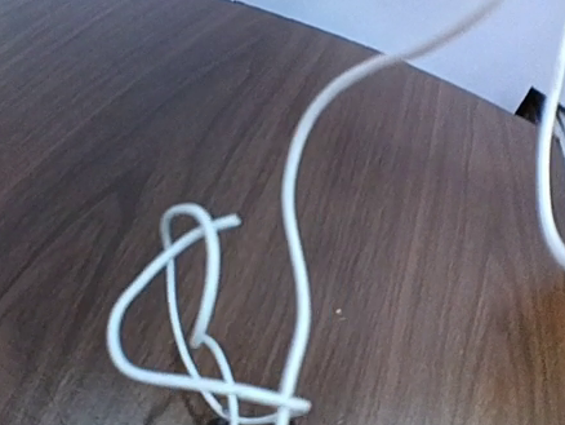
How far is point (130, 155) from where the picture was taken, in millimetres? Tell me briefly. Around 203 millimetres.
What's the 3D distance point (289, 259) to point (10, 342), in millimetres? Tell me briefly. Close to 117 millimetres.
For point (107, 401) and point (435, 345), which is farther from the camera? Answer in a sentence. Point (435, 345), it's more distant.
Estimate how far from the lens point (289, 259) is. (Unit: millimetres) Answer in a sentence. Point (289, 259) sits about 185 millimetres away.
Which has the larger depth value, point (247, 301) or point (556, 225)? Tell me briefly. Point (556, 225), by depth.
